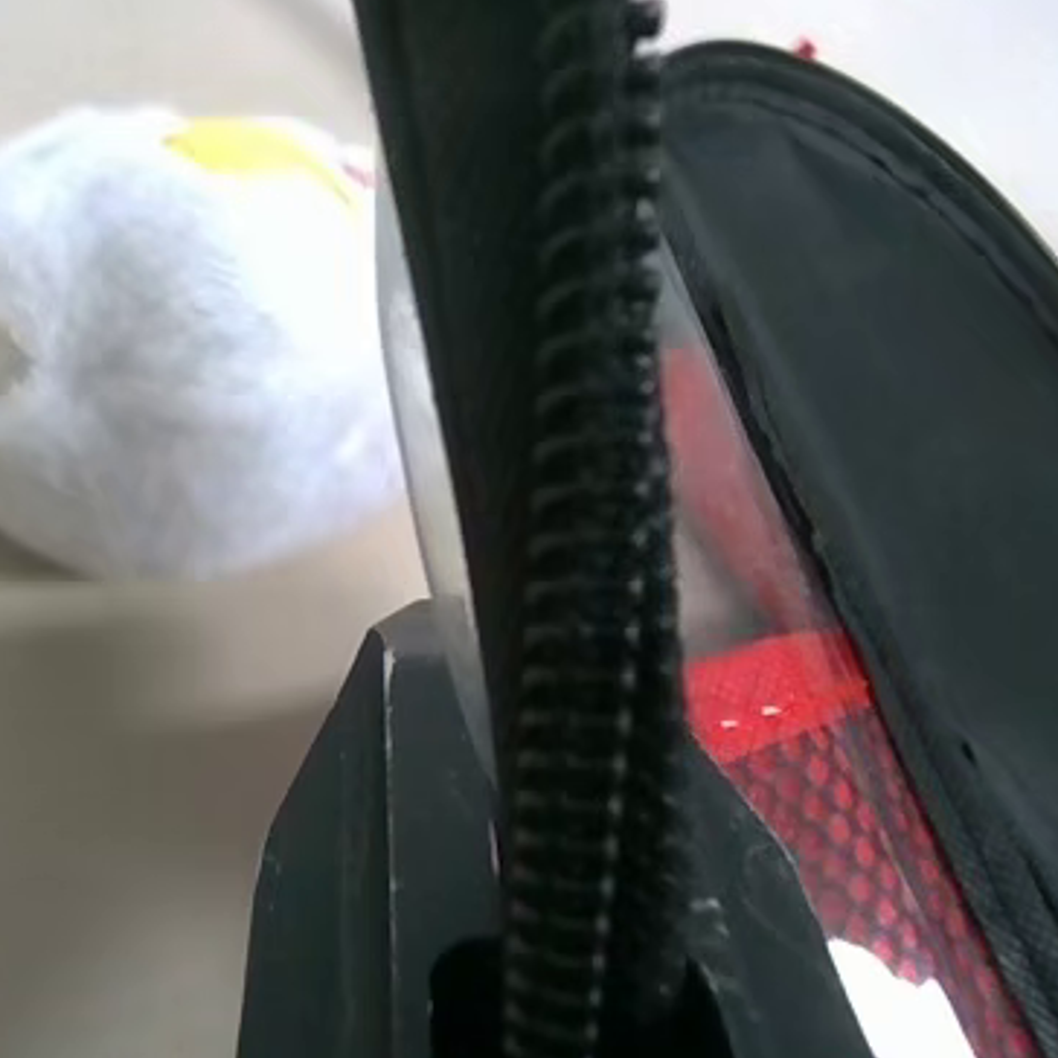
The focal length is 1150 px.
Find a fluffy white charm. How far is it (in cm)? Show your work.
Location: (138, 332)
Endpoints: (118, 113), (164, 573)
Span in the image = sqrt((164 - 118)^2 + (573 - 113)^2) = 462 px
Actual span ≈ 5.1 cm
Distance from the camera = focal length * actual span / span in the image = 1150 * 5.1 / 462 = 12.7 cm
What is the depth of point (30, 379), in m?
0.118
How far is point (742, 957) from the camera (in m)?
0.063
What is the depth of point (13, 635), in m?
0.122
